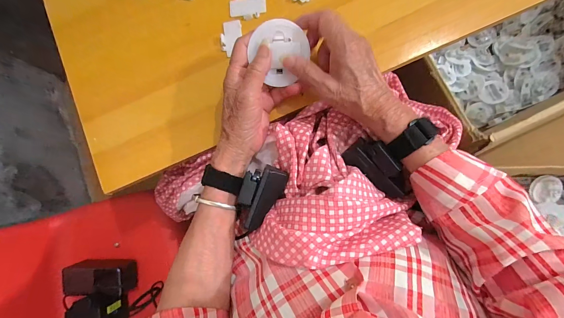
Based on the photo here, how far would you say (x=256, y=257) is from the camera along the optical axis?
0.283 m

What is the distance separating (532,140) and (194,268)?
1.075 metres

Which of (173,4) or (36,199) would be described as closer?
(173,4)

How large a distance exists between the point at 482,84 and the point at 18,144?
4.096 ft

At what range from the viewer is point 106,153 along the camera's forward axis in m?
0.353

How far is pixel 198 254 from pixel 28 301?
0.494m

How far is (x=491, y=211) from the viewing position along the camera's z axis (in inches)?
8.81

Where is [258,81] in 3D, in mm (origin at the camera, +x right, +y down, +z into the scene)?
(-25, -80, 273)

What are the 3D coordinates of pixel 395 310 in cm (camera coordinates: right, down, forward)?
(8.3, 11.1, 19.4)

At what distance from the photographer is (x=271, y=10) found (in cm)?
34.2

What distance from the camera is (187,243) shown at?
0.881ft

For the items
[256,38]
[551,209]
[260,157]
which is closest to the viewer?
[256,38]

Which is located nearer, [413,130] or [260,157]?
[413,130]

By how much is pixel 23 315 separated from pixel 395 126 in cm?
71.3

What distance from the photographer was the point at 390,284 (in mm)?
217

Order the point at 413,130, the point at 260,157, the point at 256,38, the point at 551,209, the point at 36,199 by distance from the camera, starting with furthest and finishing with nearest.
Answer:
the point at 36,199
the point at 551,209
the point at 260,157
the point at 256,38
the point at 413,130

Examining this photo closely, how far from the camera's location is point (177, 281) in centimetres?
25.6

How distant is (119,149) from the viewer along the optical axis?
353mm

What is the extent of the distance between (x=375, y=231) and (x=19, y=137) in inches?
37.29

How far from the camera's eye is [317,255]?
23.9 centimetres

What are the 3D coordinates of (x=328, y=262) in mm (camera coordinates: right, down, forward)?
(41, 92, 235)

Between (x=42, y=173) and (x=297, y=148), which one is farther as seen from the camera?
(x=42, y=173)

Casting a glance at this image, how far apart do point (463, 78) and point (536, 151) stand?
386 millimetres
